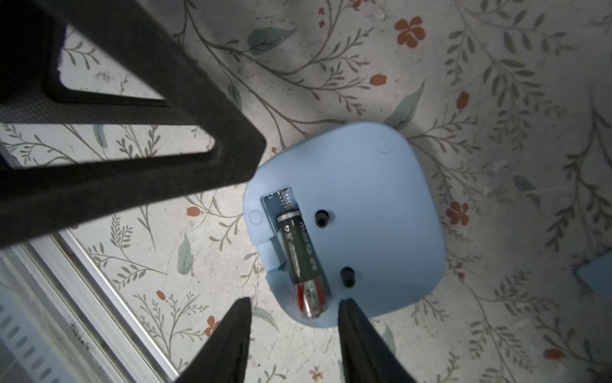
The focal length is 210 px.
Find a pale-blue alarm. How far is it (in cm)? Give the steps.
Position in the image: (364, 205)
Opposite edges: (310, 137), (378, 315)
Size in pixels = √((378 - 310)² + (315 - 137)²) = 191 px
Real size ≈ 8.7 cm
Depth = focal length × real size / size in pixels = 210 × 8.7 / 191 = 9.6 cm
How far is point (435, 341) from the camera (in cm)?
14.6
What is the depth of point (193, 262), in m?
0.16
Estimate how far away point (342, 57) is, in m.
0.13
